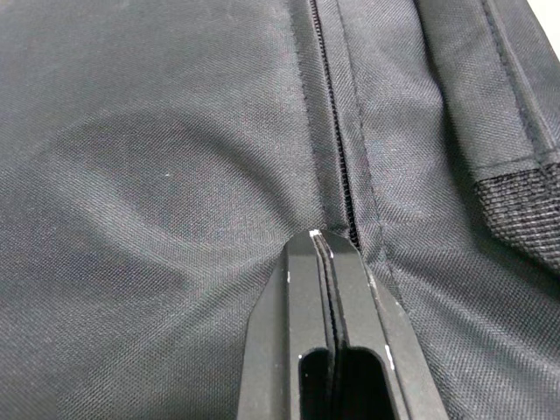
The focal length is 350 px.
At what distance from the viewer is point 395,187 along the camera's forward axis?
0.10 m

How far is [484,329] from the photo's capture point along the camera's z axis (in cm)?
8.5

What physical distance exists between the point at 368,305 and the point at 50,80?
154 mm

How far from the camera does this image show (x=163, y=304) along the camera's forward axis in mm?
91

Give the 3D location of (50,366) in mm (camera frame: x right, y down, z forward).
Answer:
(-61, 42, 90)

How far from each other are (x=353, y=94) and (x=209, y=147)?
5.0 centimetres

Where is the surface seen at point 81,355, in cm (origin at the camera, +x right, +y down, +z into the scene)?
(-5.1, 3.9, 8.8)

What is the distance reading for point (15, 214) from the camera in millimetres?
113

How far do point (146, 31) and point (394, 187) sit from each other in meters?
0.12

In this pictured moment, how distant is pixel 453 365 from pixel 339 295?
39 millimetres

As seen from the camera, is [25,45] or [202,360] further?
[25,45]

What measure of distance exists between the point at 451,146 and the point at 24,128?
0.15 metres

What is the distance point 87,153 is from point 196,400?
8.7 centimetres

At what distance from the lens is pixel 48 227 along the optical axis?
0.11 meters

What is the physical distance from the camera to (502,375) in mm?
78

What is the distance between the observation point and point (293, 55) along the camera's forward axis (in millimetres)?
123

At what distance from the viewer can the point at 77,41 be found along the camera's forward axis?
0.500ft

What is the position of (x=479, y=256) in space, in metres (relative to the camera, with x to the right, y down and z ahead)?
(0.052, 0.014, 0.091)

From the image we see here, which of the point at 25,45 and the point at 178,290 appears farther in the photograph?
the point at 25,45

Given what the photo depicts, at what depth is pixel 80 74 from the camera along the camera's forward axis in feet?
0.47
